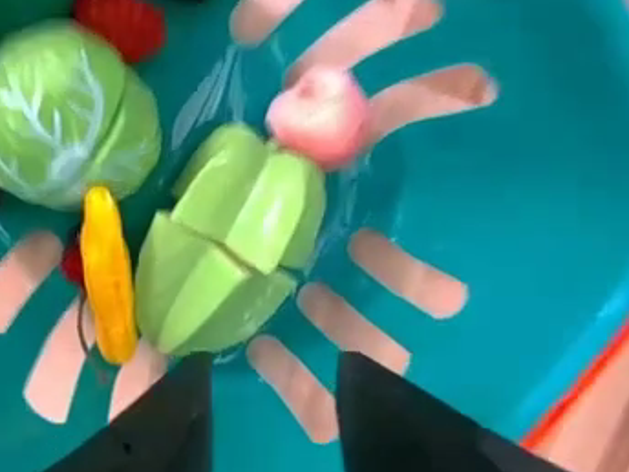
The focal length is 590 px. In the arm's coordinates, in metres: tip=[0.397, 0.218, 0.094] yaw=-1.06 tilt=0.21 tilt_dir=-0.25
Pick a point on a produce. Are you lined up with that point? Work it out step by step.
Produce: at (255, 211)
Where the gripper would land: (236, 304)
Error right in the image ≈ 0.006 m
Error up in the image ≈ 0.027 m
Image right, in the arm's axes = (cos(yaw), sin(yaw)) = (cos(-1.06), sin(-1.06)) = (0.489, -0.872)
Image up, in the arm's axes = (-sin(yaw), cos(yaw)) = (0.872, 0.489)
Move = error right × image right + error up × image up = 0.006 × (0.489, -0.872) + 0.027 × (0.872, 0.489) = (0.026, 0.008) m
New position = tip + move = (0.397, 0.218) + (0.026, 0.008) = (0.423, 0.226) m
Distance to move = √(0.026² + 0.008²) = 0.027 m
Lined up (within 0.02 m)? 0.027 ≥ 0.02, so no
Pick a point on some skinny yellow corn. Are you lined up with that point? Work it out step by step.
Skinny yellow corn: at (108, 275)
Where the gripper would land: (236, 304)
Error right in the image ≈ -0.035 m
Error up in the image ≈ 0.009 m
Image right, in the arm's axes = (cos(yaw), sin(yaw)) = (cos(-1.06), sin(-1.06)) = (0.489, -0.872)
Image up, in the arm's axes = (-sin(yaw), cos(yaw)) = (0.872, 0.489)
Move = error right × image right + error up × image up = -0.035 × (0.489, -0.872) + 0.009 × (0.872, 0.489) = (-0.009, 0.035) m
New position = tip + move = (0.397, 0.218) + (-0.009, 0.035) = (0.388, 0.253) m
Distance to move = √((-0.009)² + 0.035²) = 0.036 m
Lined up (within 0.02 m)? 0.036 ≥ 0.02, so no
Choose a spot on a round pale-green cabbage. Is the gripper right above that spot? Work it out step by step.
Round pale-green cabbage: at (64, 114)
Where the gripper would land: (236, 304)
Error right in the image ≈ -0.043 m
Error up in the image ≈ 0.052 m
Image right, in the arm's axes = (cos(yaw), sin(yaw)) = (cos(-1.06), sin(-1.06)) = (0.489, -0.872)
Image up, in the arm's axes = (-sin(yaw), cos(yaw)) = (0.872, 0.489)
Move = error right × image right + error up × image up = -0.043 × (0.489, -0.872) + 0.052 × (0.872, 0.489) = (0.024, 0.063) m
New position = tip + move = (0.397, 0.218) + (0.024, 0.063) = (0.421, 0.281) m
Distance to move = √(0.024² + 0.063²) = 0.067 m
Lined up (within 0.02 m)? 0.067 ≥ 0.02, so no
